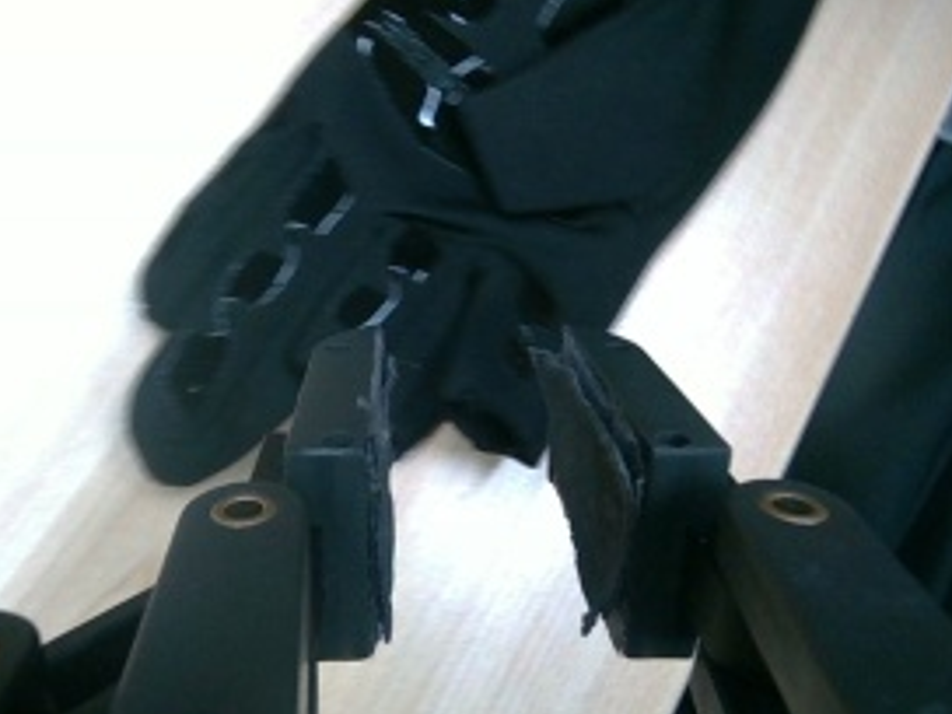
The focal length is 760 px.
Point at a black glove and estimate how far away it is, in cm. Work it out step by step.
Position in the image: (488, 148)
Edges: (283, 103), (614, 314)
Size in pixels = √((614 - 283)² + (314 - 103)²) = 393 px
Real size ≈ 9.3 cm
Depth = focal length × real size / size in pixels = 760 × 9.3 / 393 = 18.0 cm
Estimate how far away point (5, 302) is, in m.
0.169
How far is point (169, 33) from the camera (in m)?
0.186
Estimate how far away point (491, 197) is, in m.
0.181
